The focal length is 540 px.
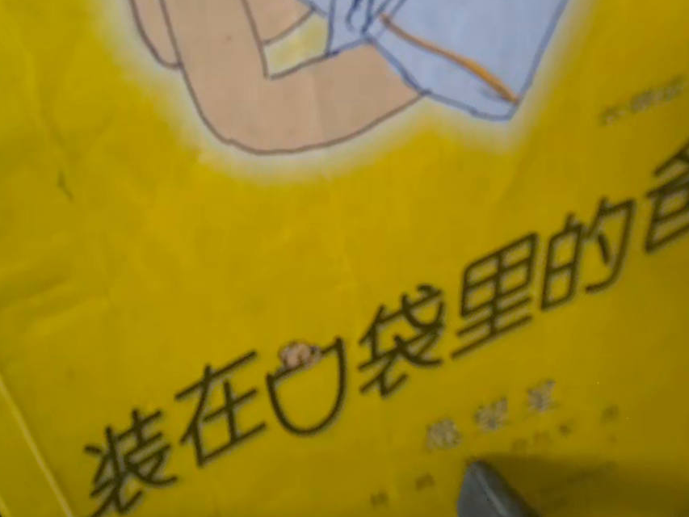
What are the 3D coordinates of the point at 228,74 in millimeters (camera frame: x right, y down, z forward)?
(-13, -20, 59)

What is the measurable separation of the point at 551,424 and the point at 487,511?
0.02m

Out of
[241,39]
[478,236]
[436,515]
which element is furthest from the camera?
[436,515]

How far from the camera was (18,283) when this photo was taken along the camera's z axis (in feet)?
0.20

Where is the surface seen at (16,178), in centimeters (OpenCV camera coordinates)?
(-3.7, -0.8, 5.5)

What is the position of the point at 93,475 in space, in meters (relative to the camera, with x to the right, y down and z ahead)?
(-0.036, 0.029, 0.077)

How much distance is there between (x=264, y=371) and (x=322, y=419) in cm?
1.3

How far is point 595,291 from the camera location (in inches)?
3.60

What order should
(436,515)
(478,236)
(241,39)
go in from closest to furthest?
(241,39) → (478,236) → (436,515)

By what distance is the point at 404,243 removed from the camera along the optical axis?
3.00 inches

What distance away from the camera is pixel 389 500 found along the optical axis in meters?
0.10

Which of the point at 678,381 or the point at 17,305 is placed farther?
the point at 678,381

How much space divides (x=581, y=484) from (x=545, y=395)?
0.082 ft

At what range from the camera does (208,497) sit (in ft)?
0.28

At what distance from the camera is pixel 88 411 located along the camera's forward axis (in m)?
0.07

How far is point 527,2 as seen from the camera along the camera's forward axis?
6.6 cm

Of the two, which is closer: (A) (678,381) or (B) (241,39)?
(B) (241,39)

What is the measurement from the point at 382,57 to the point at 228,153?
0.068 feet

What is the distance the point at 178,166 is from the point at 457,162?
36mm

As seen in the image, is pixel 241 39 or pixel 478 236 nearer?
pixel 241 39

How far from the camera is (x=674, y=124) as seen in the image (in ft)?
0.27

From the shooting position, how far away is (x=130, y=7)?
0.05 metres
